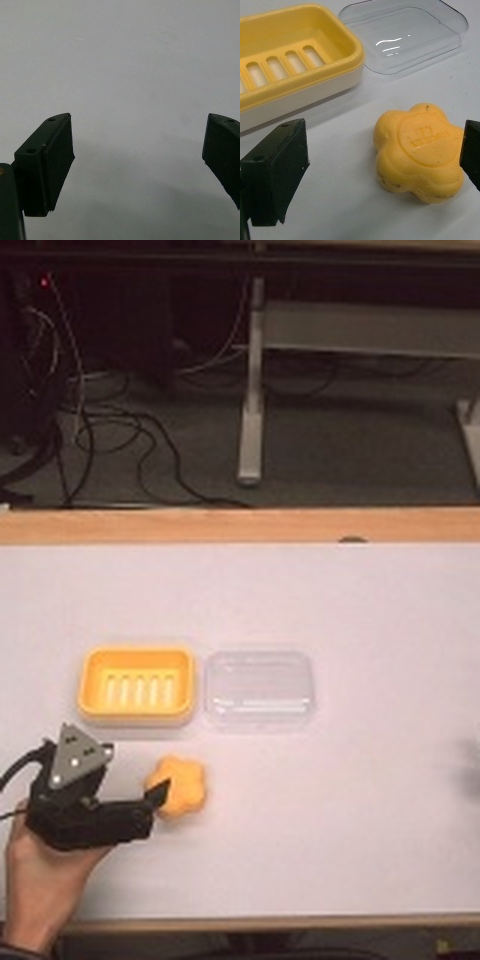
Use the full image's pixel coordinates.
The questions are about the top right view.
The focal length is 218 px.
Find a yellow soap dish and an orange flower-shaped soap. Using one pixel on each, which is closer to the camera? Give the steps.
Yellow soap dish: at (268, 63), depth: about 19.5 cm
Orange flower-shaped soap: at (419, 151), depth: about 12.3 cm
Depths: 12.3 < 19.5
Closer: orange flower-shaped soap
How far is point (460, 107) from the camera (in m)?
0.192
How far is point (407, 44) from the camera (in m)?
0.239
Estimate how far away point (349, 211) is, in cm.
13.4
